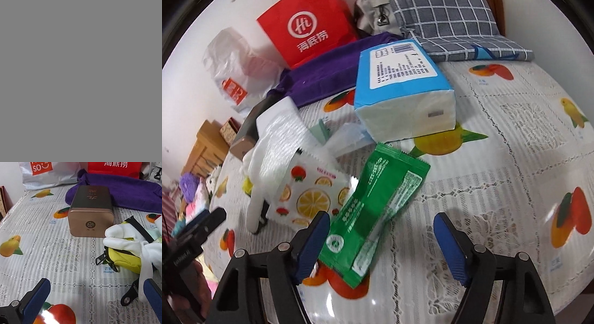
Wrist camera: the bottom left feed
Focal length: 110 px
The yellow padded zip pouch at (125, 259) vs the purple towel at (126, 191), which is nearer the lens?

the yellow padded zip pouch

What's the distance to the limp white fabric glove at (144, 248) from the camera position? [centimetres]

18.3 centimetres

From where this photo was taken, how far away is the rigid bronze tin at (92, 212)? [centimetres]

17.9 centimetres

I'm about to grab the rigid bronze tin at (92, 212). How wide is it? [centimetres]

7.5 centimetres

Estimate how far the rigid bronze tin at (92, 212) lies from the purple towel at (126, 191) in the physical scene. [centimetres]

26.3 centimetres

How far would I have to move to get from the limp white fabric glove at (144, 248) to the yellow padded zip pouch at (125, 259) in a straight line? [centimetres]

4.7 centimetres

